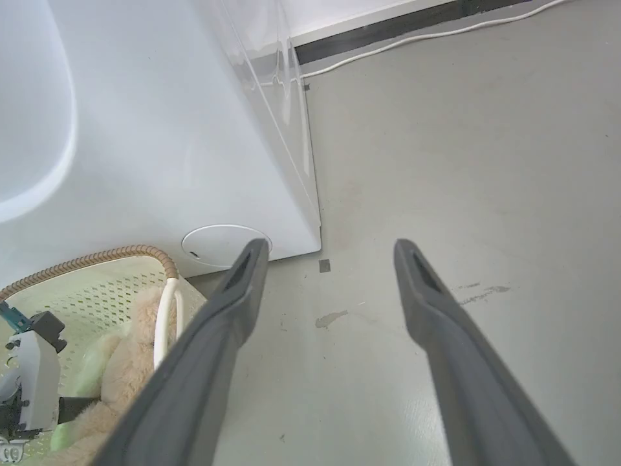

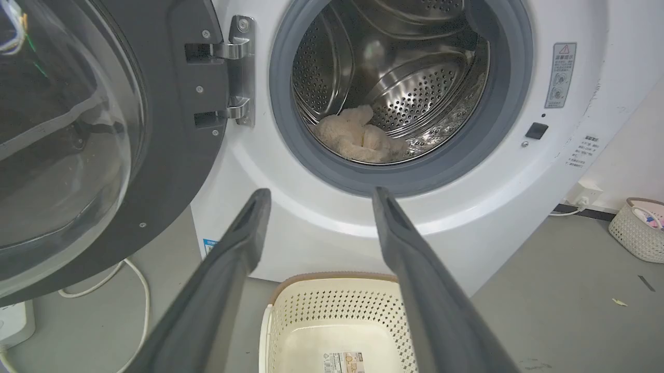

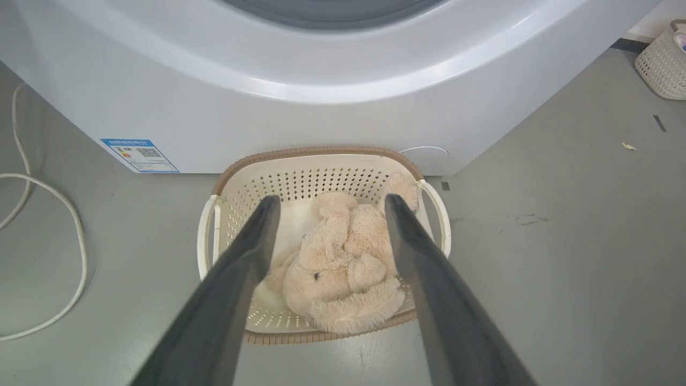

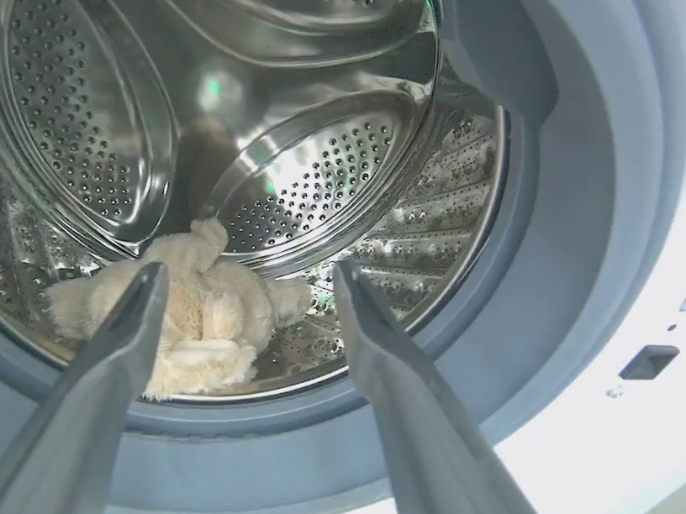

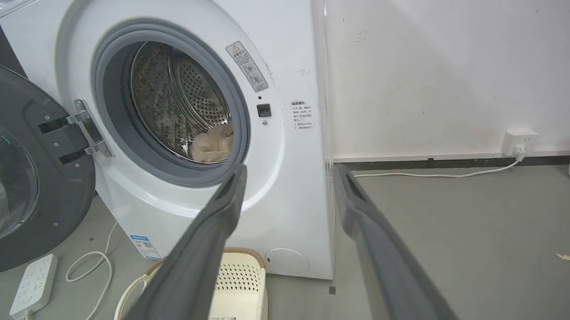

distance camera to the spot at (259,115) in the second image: 0.369m
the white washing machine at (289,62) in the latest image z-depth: 0.307m
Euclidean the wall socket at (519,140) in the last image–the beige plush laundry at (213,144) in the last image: 1.060m
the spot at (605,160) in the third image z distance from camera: 0.653m
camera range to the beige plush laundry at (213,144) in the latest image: 0.617m
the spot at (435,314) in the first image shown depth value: 0.078m
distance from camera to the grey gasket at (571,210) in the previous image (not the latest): 0.200m
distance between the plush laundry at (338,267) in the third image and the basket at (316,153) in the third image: 0.160m
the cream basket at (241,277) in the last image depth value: 0.556m
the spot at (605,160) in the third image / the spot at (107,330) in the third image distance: 1.129m
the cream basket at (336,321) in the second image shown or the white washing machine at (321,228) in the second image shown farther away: The cream basket
